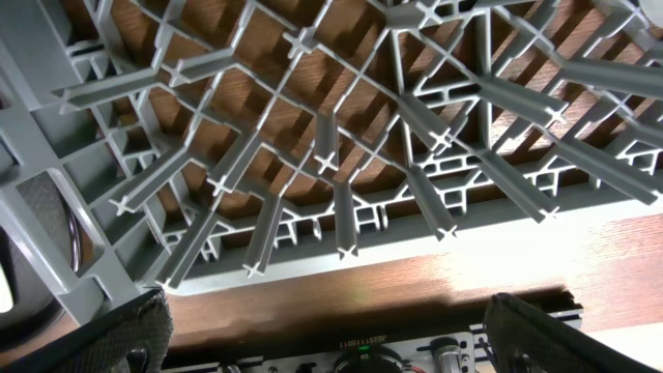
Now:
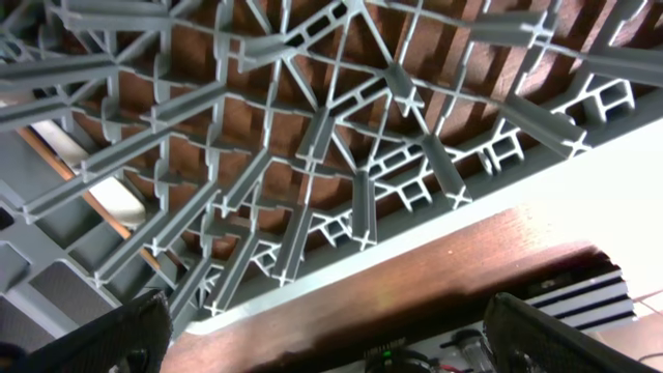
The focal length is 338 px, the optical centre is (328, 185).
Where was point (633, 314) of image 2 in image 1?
hidden
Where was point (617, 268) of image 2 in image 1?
[580, 307]
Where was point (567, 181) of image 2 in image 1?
[584, 224]
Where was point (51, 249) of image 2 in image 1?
[47, 154]
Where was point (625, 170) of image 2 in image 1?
[613, 227]
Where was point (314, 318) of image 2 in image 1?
[295, 300]
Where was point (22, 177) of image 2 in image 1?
[27, 53]
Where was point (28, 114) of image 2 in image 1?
out of view
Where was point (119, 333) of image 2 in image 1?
on the gripper
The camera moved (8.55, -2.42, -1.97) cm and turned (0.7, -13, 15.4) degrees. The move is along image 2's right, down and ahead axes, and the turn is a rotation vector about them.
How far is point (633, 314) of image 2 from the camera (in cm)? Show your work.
Match in image 1: hidden, so can't triangulate
Depth ≈ 27.7 cm
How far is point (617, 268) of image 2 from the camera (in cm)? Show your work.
Match in image 1: (580, 307)
Lens distortion: small
Without the rotation = (580, 307) rotated by (-0.7, 13, -15.4) degrees = (761, 241)
Disparity in x = 761 - 617 = 144 px
Pixels from centre = 761 - 328 = 433 px
Depth = (focal length · move right - pixels from centre · move ahead) / disparity = (338 · 8.55 - 433 · (-1.97)) / 144 = (2889.9 - (-853.01)) / 144 = 3742.91 / 144 = 26.0 cm
